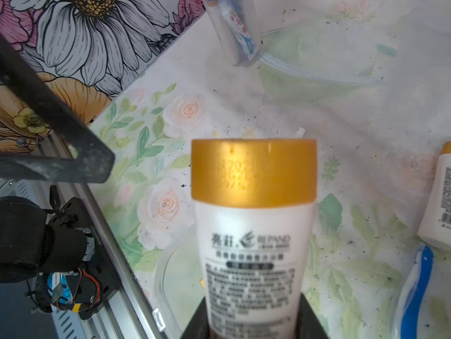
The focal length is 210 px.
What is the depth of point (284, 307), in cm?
6.6
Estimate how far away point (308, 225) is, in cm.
6.9
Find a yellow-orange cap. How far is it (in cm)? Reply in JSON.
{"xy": [243, 173], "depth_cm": 6.0}
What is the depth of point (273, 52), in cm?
38.1
